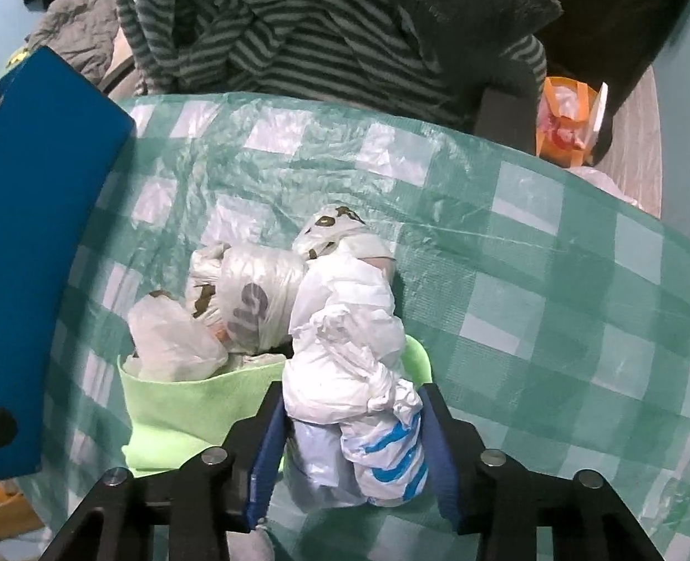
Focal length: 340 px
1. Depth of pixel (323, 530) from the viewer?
132 millimetres
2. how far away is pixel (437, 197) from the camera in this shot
158 millimetres
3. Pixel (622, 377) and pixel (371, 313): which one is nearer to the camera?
pixel (371, 313)
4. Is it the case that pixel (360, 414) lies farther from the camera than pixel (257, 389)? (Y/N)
N
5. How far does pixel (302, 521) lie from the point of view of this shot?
135 millimetres
